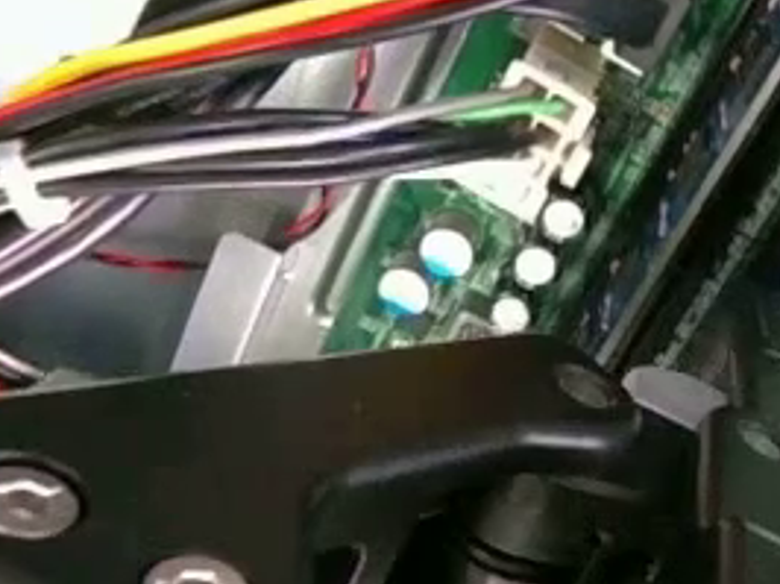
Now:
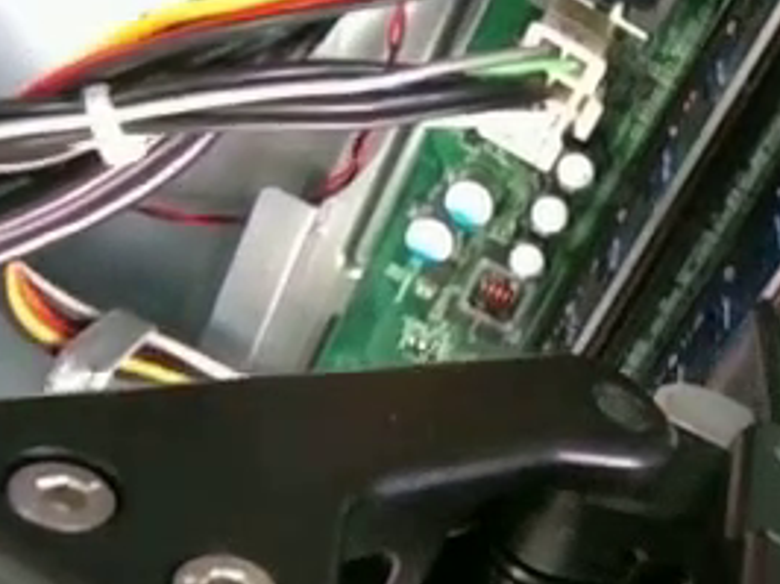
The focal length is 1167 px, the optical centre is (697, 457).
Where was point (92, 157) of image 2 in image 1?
[9, 219]
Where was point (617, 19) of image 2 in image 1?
[608, 53]
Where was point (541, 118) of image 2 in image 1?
[523, 166]
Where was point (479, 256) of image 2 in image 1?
[459, 309]
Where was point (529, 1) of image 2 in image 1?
[512, 34]
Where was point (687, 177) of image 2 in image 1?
[687, 229]
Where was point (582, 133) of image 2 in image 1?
[569, 180]
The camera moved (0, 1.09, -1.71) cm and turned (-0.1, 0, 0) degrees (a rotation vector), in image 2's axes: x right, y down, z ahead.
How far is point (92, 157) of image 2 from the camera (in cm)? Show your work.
Same point in image 1: (9, 219)
Lens distortion: too large to triangulate
Depth ≈ 14.3 cm
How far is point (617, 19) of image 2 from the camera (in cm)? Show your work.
Same point in image 1: (608, 53)
Lens distortion: small
With the camera's turn undone = (608, 53) rotated by (0.1, 0, 0) degrees = (608, 51)
Shift in y = 51 - 19 = 32 px
Pixels from centre = 51 - 457 = -406 px
Depth = (focal length · move down - pixels from centre · move ahead) / shift = (1167 · 1.09 - (-406) · (-1.71)) / 32 = (1272.03 - 694.26) / 32 = 577.77 / 32 = 18.1 cm
